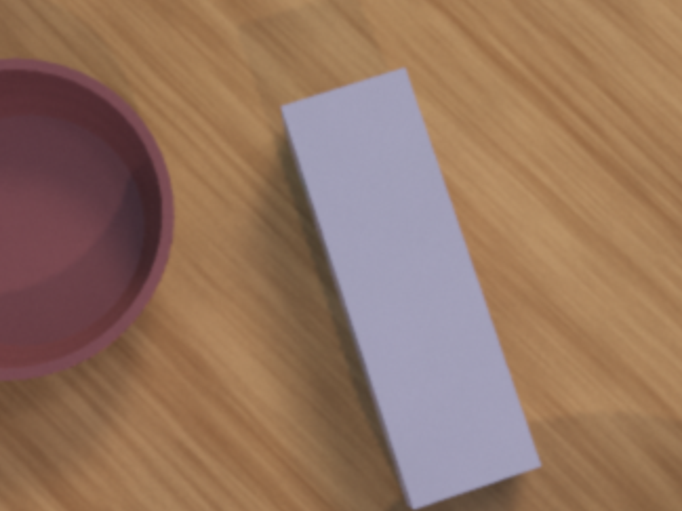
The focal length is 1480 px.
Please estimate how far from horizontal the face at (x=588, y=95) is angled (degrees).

0 deg

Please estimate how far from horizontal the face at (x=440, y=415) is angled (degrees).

0 deg

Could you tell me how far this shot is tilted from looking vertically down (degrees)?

8 deg

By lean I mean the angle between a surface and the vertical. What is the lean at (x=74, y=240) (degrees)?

90 deg

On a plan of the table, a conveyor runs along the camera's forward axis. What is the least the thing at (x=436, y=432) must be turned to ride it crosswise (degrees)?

72 deg

